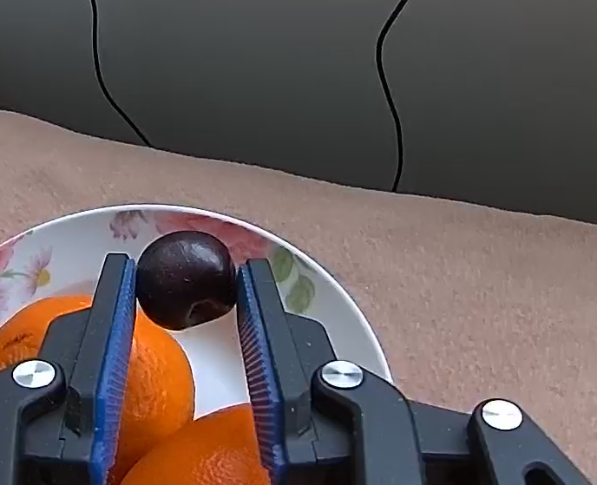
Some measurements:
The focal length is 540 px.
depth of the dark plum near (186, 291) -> Seen from the camera, the dark plum near (186, 291) lies at a depth of 11.9 centimetres.
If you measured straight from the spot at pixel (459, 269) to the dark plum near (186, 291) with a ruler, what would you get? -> Between the spot at pixel (459, 269) and the dark plum near (186, 291), the distance is 15.0 centimetres.
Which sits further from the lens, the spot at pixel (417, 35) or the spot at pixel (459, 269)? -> Looking at the spot at pixel (459, 269) and the spot at pixel (417, 35), the one further back is the spot at pixel (417, 35).
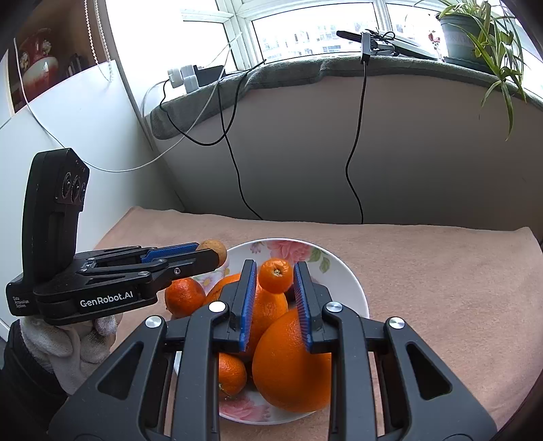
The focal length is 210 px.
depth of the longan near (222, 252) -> Seen from the camera, the longan near (222, 252) lies at a depth of 16.9 centimetres.
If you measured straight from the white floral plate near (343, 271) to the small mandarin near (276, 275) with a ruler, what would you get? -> Between the white floral plate near (343, 271) and the small mandarin near (276, 275), the distance is 7.5 centimetres.
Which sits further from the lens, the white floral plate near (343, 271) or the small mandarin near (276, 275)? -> Looking at the small mandarin near (276, 275) and the white floral plate near (343, 271), the one further back is the white floral plate.
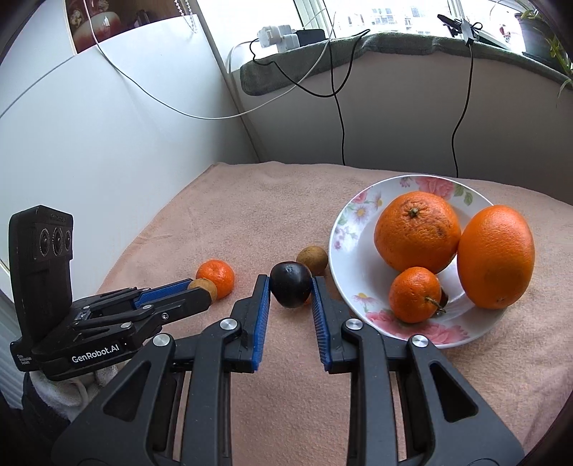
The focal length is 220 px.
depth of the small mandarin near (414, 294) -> Seen from the camera, the small mandarin near (414, 294) lies at a depth of 11.3 centimetres.
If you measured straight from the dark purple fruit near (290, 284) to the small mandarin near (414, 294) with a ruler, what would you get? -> Between the dark purple fruit near (290, 284) and the small mandarin near (414, 294), the distance is 7.7 centimetres.
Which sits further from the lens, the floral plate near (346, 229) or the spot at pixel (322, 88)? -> Looking at the spot at pixel (322, 88) and the floral plate near (346, 229), the one further back is the spot at pixel (322, 88).
